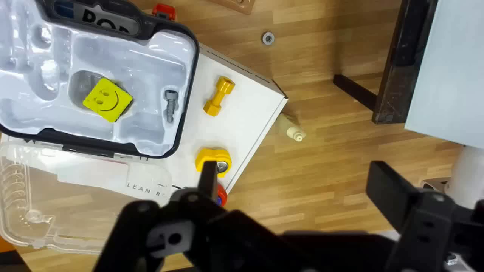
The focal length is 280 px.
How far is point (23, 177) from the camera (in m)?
0.520
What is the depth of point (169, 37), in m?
0.383
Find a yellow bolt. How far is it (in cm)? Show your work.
Location: (224, 87)
Edge pixels: (209, 114), (228, 78)
Size in pixels = sqrt((228 - 209)^2 + (114 - 78)^2) = 41 px
Actual size: about 7.1 cm
Depth = focal length * actual size / size in pixels = 280 * 7.1 / 41 = 48.5 cm
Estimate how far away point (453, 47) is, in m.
0.405
